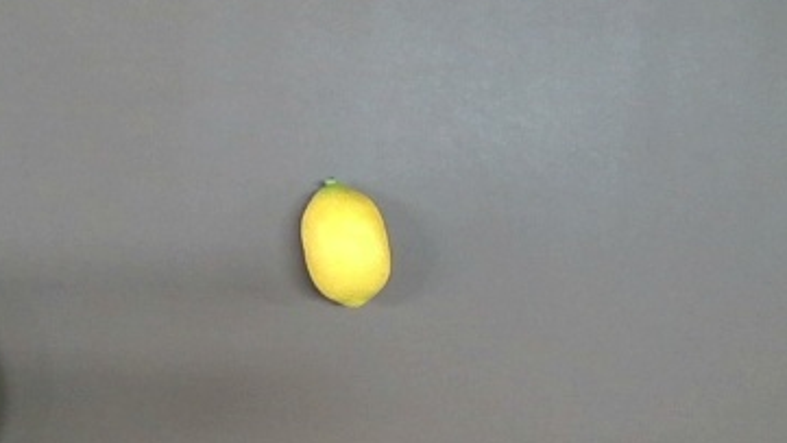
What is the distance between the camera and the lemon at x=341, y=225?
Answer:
About 58.0 centimeters from the camera.
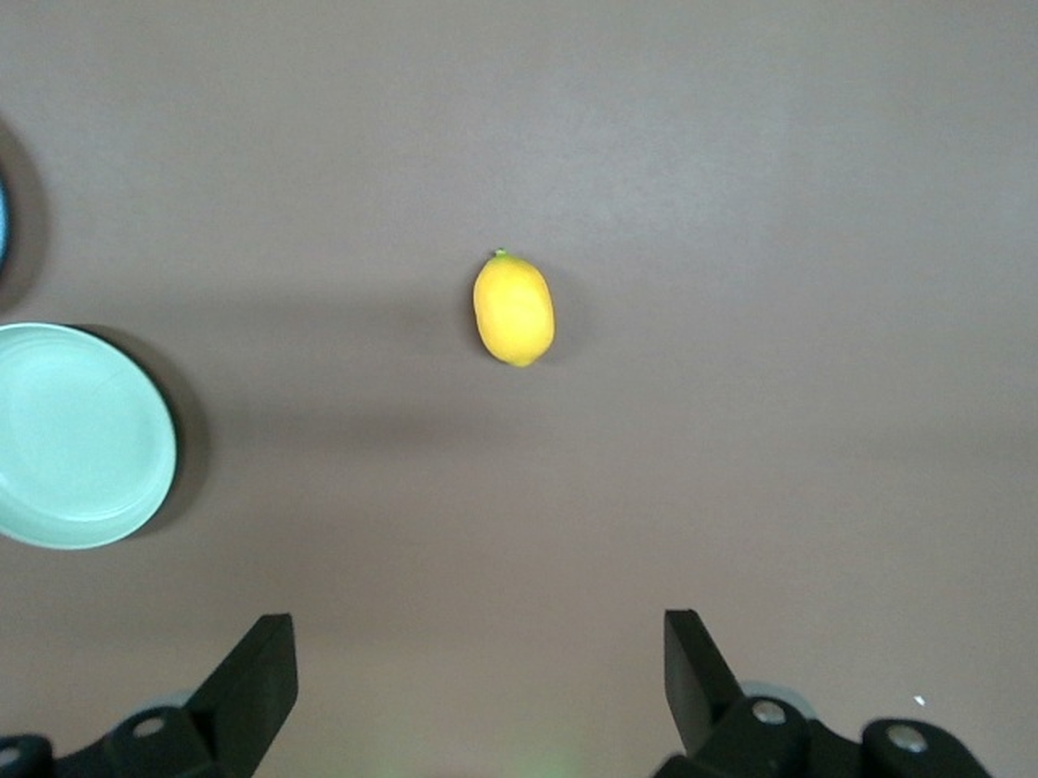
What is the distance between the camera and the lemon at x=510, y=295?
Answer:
About 46.7 centimeters from the camera.
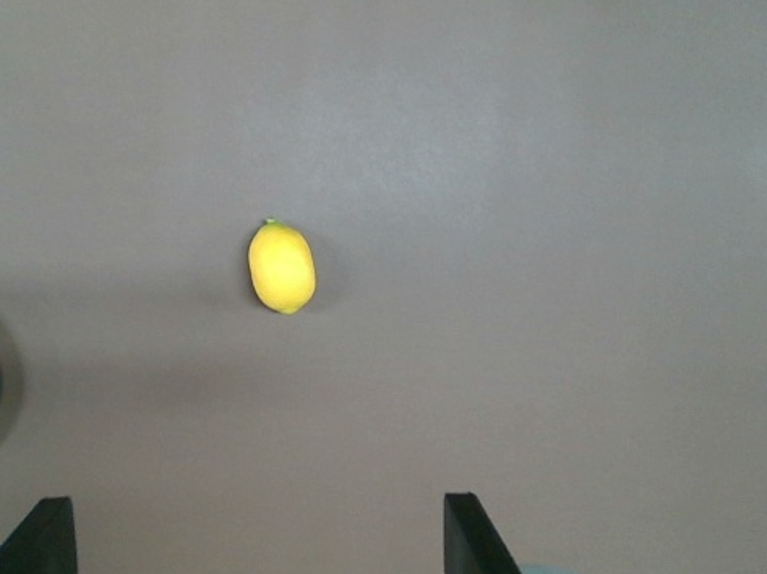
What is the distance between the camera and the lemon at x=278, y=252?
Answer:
About 58.0 centimeters from the camera.
